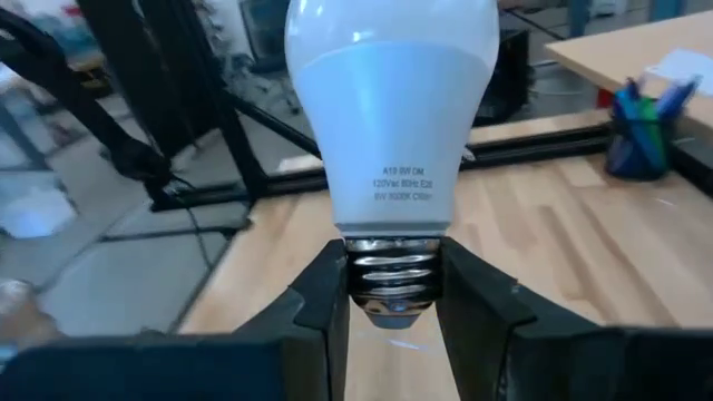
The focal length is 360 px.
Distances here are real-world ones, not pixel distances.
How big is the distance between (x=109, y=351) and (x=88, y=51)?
439.4cm

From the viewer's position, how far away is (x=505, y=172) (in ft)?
2.085

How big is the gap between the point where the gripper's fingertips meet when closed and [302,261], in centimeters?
47.0

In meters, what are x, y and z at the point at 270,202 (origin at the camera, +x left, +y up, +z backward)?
(0.176, -0.008, -0.756)

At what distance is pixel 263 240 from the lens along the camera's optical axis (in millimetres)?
641

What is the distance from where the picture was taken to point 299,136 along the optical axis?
0.686 metres

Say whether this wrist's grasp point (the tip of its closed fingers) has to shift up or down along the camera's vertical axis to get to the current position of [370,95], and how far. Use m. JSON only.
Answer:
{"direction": "up", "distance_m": 0.044}

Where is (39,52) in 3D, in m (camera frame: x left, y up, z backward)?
(0.511, 0.236, -0.579)

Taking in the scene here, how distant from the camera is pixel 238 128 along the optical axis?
699 millimetres

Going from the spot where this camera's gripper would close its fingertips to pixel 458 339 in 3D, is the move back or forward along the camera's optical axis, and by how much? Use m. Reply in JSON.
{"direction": "back", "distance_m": 0.028}

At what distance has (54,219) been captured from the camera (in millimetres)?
2748

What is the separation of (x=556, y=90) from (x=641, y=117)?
244.1cm

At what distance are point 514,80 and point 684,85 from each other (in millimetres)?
2047

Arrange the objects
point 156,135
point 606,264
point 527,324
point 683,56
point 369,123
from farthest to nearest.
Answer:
1. point 156,135
2. point 683,56
3. point 606,264
4. point 369,123
5. point 527,324

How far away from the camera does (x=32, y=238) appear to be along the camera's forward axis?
2.714m

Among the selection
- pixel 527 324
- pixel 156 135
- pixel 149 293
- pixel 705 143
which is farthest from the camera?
pixel 156 135

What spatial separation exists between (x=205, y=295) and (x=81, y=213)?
10.184ft

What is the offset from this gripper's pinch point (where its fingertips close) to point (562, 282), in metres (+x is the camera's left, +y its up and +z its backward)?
(-0.230, -0.079, -0.303)

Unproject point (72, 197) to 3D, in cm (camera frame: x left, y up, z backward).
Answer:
(244.5, 0.5, -309.4)

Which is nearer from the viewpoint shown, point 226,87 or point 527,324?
point 527,324

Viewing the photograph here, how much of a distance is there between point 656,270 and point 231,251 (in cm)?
60.5

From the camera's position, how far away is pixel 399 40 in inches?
3.28

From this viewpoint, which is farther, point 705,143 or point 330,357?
point 705,143

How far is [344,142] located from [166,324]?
1.793 metres

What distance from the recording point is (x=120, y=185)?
3.234 meters

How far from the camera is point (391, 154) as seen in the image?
9.0 cm

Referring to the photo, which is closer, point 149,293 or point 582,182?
point 582,182
